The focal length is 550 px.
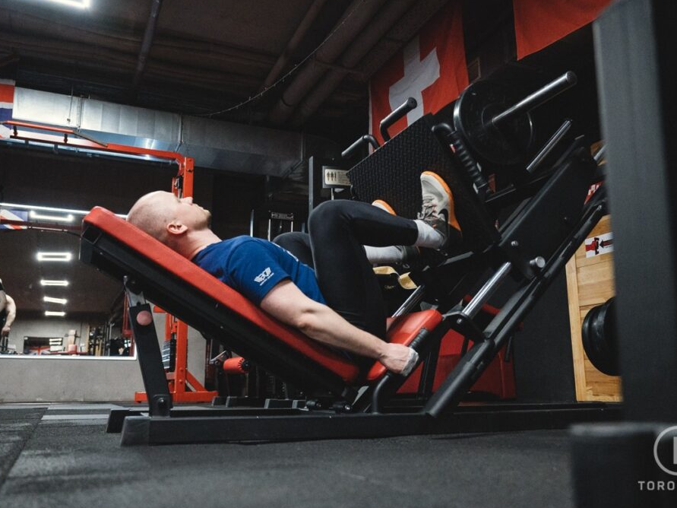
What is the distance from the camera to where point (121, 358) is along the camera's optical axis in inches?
231

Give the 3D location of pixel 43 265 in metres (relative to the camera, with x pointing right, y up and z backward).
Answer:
(-3.93, -0.15, -7.39)

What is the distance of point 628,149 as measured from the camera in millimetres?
414

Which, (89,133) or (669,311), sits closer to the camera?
(669,311)

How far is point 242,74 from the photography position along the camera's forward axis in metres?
5.68

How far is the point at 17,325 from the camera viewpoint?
33.2 ft

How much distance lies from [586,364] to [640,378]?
11.9 ft

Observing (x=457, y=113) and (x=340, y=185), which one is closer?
(x=457, y=113)

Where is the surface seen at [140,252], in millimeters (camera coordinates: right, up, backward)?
(-507, 5, -1417)

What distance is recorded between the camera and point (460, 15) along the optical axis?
405cm

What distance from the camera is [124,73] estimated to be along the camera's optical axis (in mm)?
5641

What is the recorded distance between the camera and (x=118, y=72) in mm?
5622

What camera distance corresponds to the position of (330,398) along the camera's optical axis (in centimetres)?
205

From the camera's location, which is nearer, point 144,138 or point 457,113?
point 457,113

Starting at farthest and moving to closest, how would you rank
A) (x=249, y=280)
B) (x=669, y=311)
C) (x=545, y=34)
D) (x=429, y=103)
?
(x=429, y=103), (x=545, y=34), (x=249, y=280), (x=669, y=311)

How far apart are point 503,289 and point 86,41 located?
14.4ft

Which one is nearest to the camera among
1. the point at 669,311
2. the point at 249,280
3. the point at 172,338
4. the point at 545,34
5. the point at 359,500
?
the point at 669,311

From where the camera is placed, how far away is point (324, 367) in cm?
159

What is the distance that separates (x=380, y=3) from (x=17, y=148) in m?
4.56

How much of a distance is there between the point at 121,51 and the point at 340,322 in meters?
4.80

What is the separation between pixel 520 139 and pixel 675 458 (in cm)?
189

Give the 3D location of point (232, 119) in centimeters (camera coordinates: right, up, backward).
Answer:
(-122, 154, -636)

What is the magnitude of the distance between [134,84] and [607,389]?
5162 millimetres
